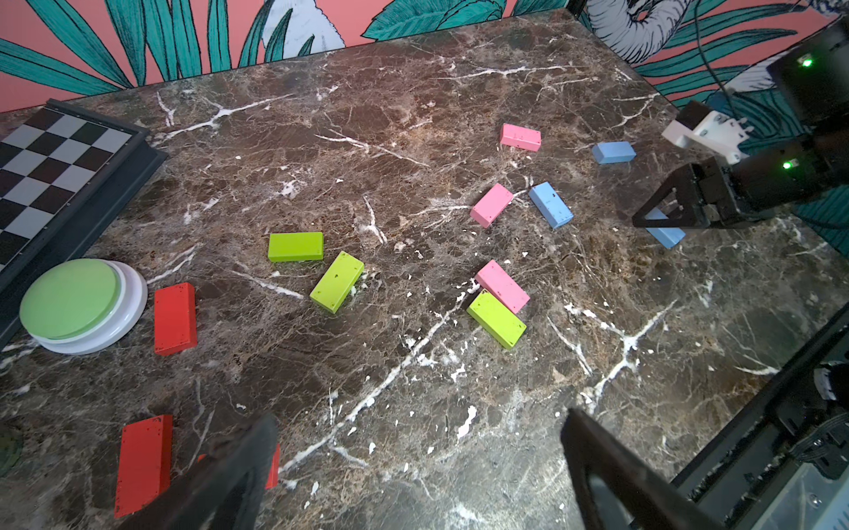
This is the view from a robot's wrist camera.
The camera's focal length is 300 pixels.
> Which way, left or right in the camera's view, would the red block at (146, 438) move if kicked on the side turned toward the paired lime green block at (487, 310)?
Left
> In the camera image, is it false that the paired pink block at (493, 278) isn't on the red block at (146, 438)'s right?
Yes
